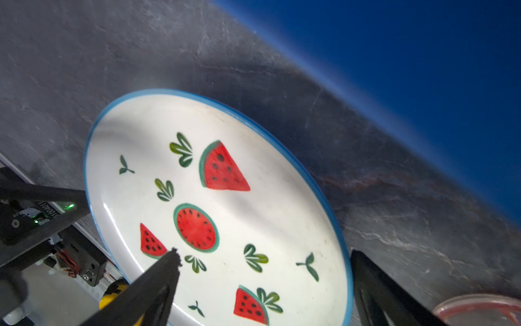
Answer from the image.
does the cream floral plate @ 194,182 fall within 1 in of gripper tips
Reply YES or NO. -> NO
